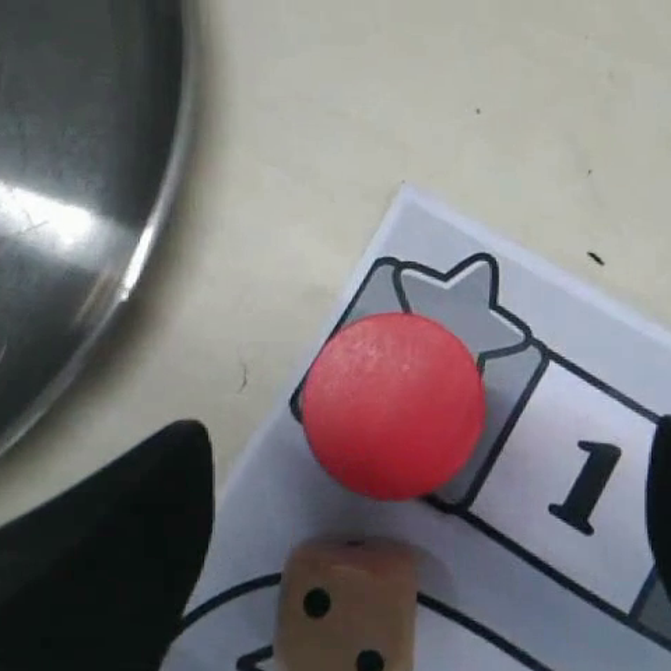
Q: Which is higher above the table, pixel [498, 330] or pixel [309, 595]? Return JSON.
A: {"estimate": "pixel [309, 595]"}
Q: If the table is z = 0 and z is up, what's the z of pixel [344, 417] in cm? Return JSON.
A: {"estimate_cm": 5.4}
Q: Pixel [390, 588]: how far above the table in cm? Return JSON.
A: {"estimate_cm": 2.8}
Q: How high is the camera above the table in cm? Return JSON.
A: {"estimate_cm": 18.1}
